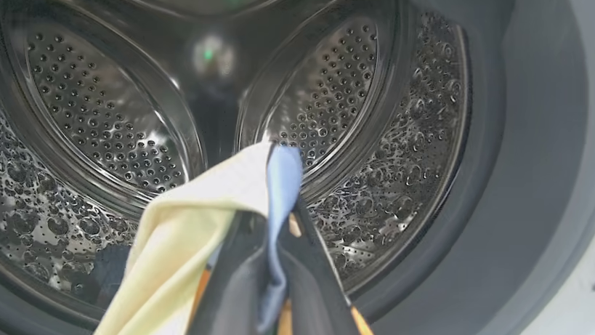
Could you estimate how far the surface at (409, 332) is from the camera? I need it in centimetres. ~24.9 centimetres
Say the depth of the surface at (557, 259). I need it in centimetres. ~20.5 centimetres
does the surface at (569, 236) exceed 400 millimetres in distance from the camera no
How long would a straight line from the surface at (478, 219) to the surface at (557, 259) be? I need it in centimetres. ~5.3 centimetres
